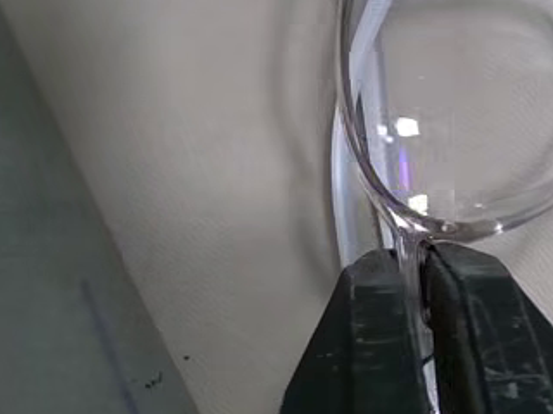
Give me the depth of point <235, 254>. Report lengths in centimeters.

13.1 centimeters

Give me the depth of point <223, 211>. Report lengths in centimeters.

13.2 centimeters

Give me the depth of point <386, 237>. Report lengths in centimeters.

11.9 centimeters

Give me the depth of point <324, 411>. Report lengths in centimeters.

6.6 centimeters

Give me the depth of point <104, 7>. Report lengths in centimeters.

13.9 centimeters

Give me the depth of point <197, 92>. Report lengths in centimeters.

13.5 centimeters

